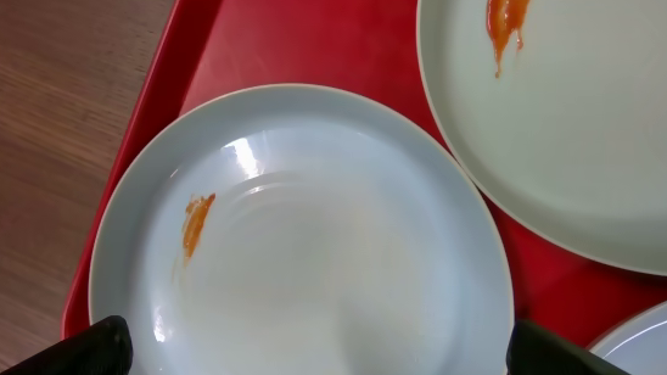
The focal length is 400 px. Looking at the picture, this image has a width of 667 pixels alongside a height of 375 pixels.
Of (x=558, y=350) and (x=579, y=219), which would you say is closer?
(x=558, y=350)

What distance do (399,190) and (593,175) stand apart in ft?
0.26

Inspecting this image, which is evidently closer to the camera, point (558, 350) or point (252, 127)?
point (558, 350)

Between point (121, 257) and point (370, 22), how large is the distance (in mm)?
165

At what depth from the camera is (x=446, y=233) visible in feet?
0.57

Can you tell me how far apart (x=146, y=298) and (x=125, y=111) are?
100 mm

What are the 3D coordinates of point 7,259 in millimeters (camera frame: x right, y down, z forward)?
(-186, 41, 216)

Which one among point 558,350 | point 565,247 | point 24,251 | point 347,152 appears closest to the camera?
point 558,350

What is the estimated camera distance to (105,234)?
181 millimetres

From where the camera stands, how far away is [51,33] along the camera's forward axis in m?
0.22

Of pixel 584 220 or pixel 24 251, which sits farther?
pixel 24 251

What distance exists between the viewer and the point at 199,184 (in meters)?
0.19

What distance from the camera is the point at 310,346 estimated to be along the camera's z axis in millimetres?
181

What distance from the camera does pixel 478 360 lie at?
16.2cm

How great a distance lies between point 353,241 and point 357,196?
0.068 feet

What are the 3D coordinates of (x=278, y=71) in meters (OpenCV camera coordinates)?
(-0.027, -0.057, 0.193)

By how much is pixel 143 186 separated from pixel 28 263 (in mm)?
95

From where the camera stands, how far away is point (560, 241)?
15.9 cm

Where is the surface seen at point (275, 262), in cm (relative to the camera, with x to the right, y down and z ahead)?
(-2.8, 3.6, 18.6)

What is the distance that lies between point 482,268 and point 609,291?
0.05 meters

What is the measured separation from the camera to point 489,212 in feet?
0.57

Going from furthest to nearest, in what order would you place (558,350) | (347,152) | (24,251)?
(24,251) > (347,152) > (558,350)

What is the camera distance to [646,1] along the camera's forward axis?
0.16 metres
